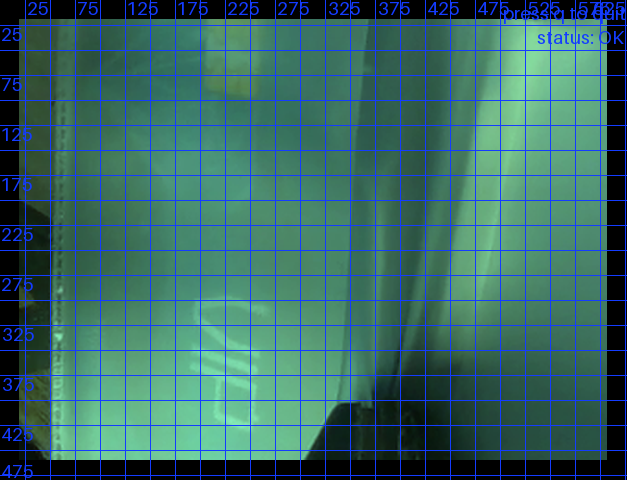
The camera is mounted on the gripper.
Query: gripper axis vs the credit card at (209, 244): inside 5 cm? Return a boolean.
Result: true
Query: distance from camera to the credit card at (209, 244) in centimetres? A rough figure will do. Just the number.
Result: 10
